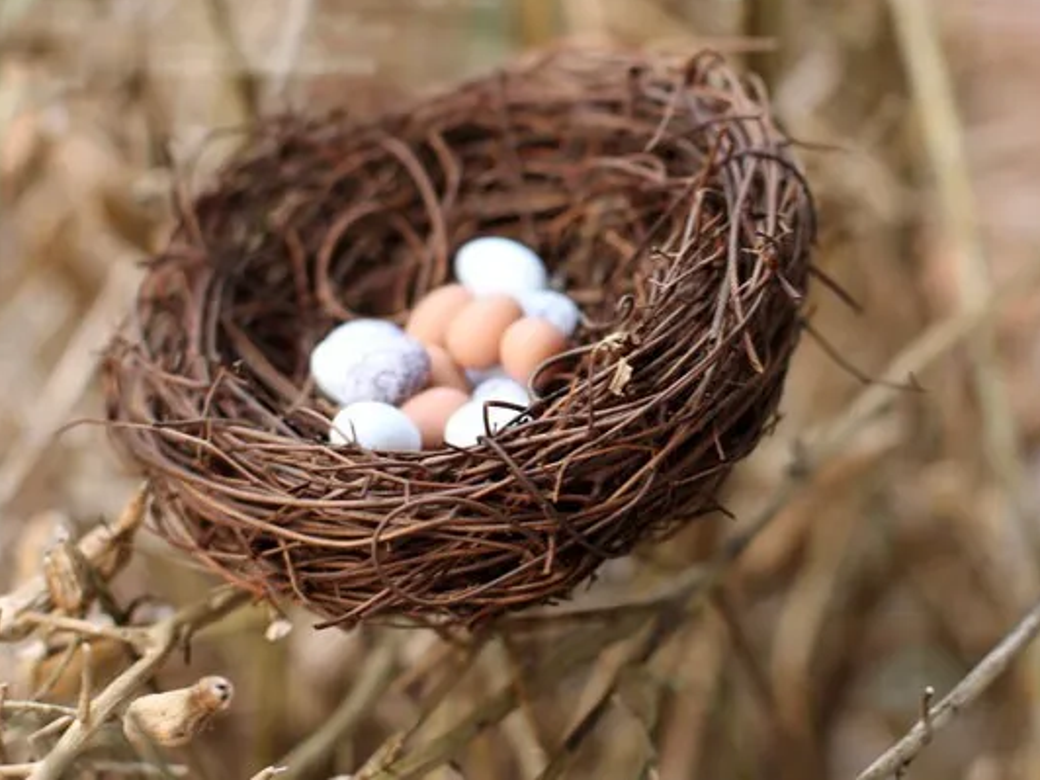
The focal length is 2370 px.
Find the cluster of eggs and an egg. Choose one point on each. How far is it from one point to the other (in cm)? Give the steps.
Cluster of eggs: at (448, 354), depth ≈ 38.8 cm
Egg: at (370, 364), depth ≈ 37.2 cm
Gap in the image plane ≈ 1.1 cm
Depth gap = 38.8 - 37.2 = 1.6 cm
Distance = √(gap in the image plane² + depth gap²) = √(1.1² + 1.6²) = 1.9 cm
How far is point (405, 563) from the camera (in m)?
0.33
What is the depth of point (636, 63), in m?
0.40
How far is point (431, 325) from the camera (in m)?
0.39
